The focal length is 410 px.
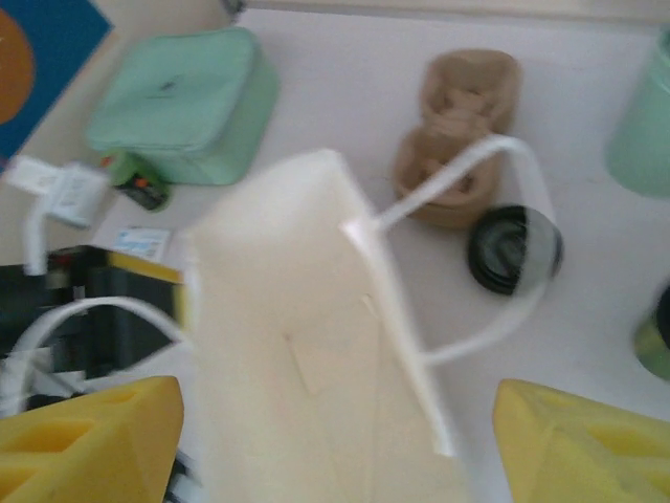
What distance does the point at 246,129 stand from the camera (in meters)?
0.599

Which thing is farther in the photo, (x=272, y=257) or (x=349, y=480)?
(x=349, y=480)

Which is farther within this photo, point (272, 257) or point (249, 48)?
point (249, 48)

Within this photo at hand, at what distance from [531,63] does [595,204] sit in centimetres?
22.9

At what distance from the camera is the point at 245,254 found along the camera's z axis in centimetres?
30.3

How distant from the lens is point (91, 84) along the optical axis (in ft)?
2.148

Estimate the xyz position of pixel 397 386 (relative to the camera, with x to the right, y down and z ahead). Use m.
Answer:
(0.069, 0.144, 0.440)

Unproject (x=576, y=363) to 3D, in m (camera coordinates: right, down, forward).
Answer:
(0.239, 0.109, 0.400)

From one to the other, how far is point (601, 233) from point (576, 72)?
23.2 centimetres

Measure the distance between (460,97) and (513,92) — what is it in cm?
7.7

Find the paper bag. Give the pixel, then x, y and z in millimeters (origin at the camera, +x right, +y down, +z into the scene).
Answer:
(293, 346), at (-47, 113, 490)

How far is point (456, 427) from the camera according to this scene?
16.06 inches

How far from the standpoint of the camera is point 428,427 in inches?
16.32

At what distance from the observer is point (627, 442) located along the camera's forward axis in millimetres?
71

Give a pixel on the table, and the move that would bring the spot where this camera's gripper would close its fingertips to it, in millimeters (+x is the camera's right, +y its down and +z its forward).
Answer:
(345, 62), offset (20, -338, 566)

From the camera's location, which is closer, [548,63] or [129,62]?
[548,63]

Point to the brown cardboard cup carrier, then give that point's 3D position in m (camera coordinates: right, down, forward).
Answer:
(456, 126), at (0.137, -0.139, 0.454)

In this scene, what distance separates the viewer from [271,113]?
0.658m

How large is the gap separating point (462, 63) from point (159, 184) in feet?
1.499

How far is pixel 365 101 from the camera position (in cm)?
61.4
